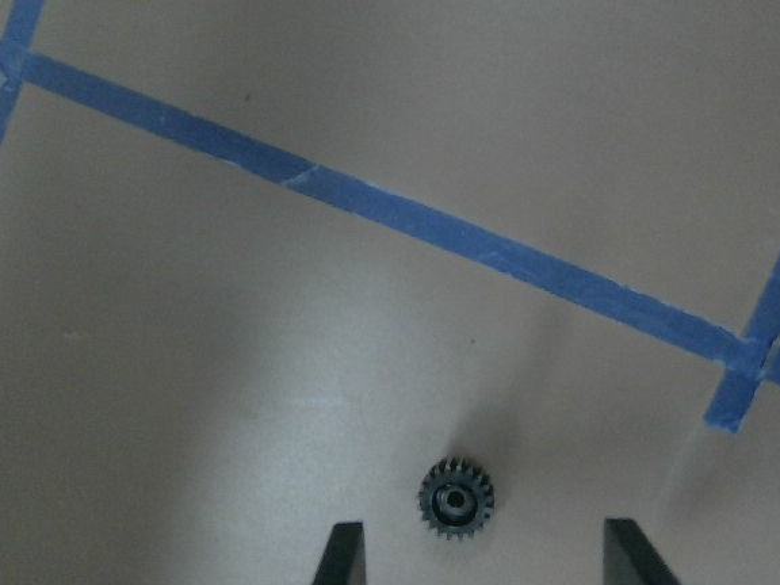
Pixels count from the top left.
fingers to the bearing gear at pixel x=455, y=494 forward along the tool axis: 0.9 inches
